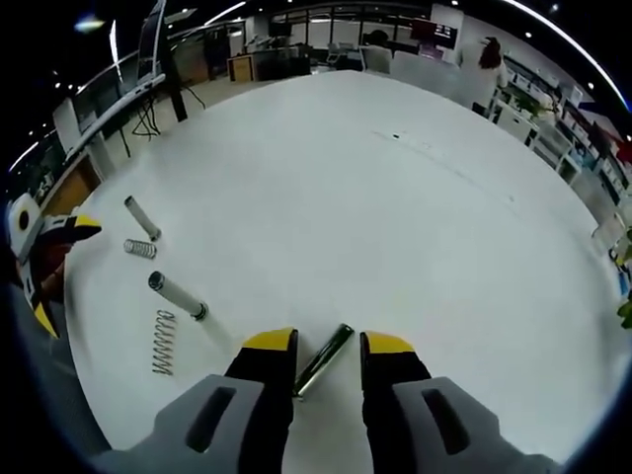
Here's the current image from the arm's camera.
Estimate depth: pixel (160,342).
Around 11.6 cm.
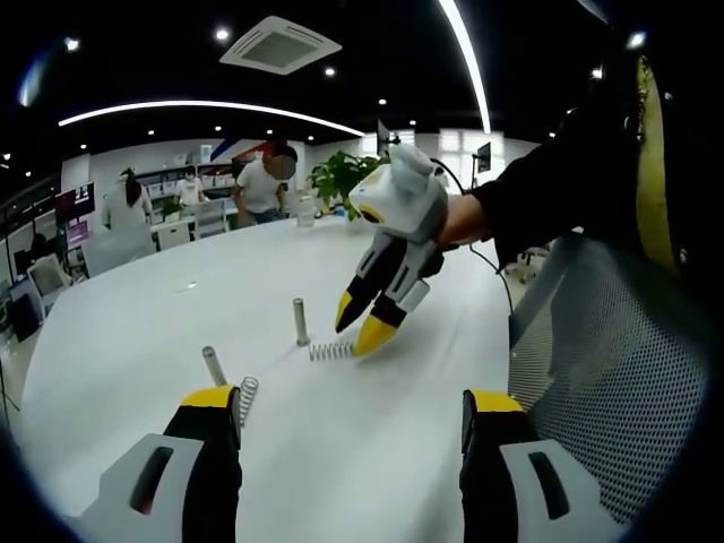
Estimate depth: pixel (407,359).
Around 24.7 cm.
